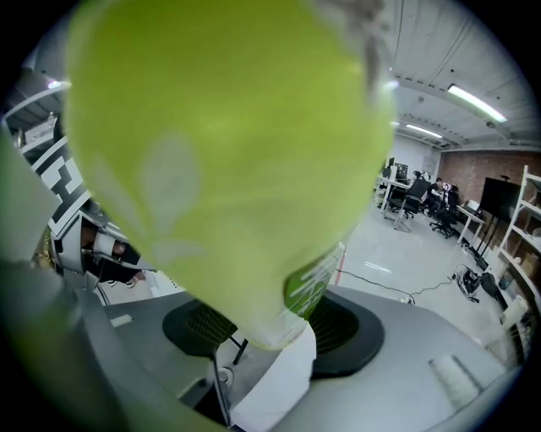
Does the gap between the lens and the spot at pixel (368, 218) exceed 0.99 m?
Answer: Yes
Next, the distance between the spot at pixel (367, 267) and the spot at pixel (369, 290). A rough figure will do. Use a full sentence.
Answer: From the spot at pixel (367, 267) to the spot at pixel (369, 290) it is 0.3 m.
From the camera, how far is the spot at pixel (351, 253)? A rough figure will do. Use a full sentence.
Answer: Judging by eye, the spot at pixel (351, 253) is 1.3 m from the camera.
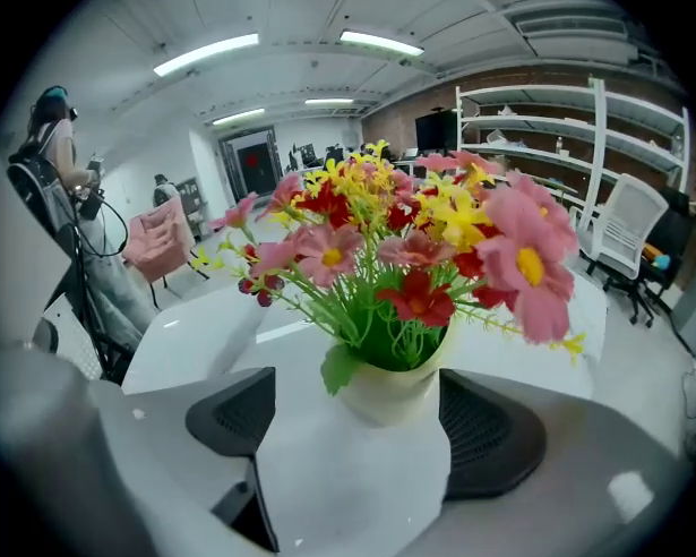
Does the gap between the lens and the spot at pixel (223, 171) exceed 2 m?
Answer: Yes
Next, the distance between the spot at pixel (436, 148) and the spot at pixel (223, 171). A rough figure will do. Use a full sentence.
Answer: From the spot at pixel (436, 148) to the spot at pixel (223, 171) it is 5.7 m.
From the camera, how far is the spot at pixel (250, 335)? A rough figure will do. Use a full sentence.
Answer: Judging by eye, the spot at pixel (250, 335) is 0.2 m from the camera.
